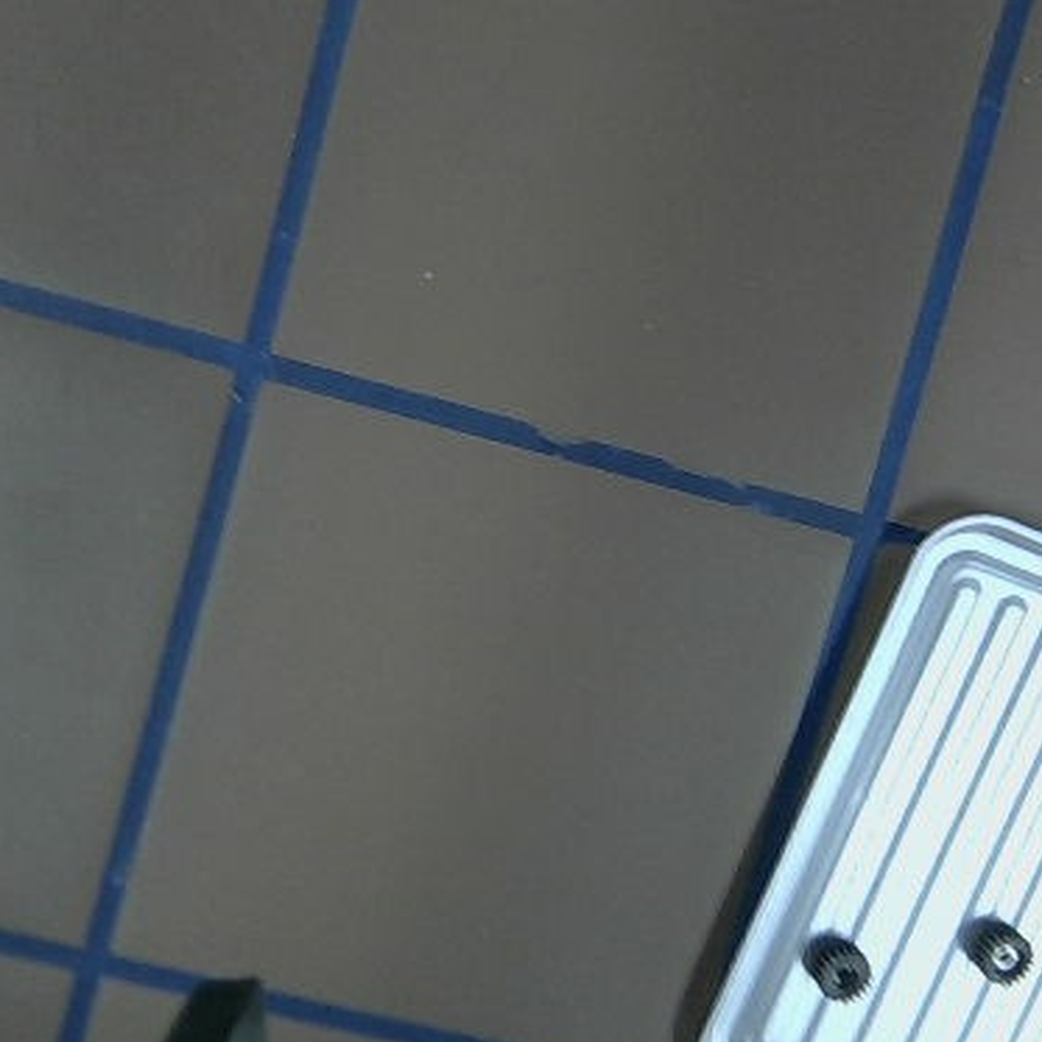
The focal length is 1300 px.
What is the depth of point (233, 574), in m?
0.479
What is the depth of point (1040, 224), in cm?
48.0
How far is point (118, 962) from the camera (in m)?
0.497
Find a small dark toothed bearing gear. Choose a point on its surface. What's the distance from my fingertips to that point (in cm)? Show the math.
Where the fingertips would meet: at (651, 1004), depth ≈ 16.0 cm
Small dark toothed bearing gear: at (839, 967), depth ≈ 49.9 cm
Ahead = object depth − fingertip depth = 49.9 − 16.0 = 33.9 cm
Right of the fingertips ≈ 9.7 cm
Down from the fingertips ≈ 10.8 cm
Total distance = √(ahead² + right² + down²) = √(33.9² + 9.7² + 10.8²) = 36.9 cm
